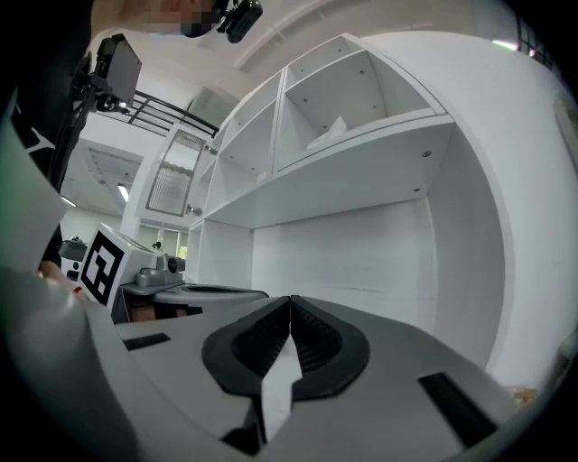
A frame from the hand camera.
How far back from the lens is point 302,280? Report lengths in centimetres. Point 302,280 sits about 45.9 centimetres away.
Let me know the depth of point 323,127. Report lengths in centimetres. Approximately 42.2 centimetres.
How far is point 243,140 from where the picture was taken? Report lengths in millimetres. Its depth is about 489 millimetres.
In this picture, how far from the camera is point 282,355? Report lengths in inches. It's roughly 15.6 inches from the lens.
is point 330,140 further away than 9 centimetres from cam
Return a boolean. True
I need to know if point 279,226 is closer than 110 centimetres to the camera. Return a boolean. True
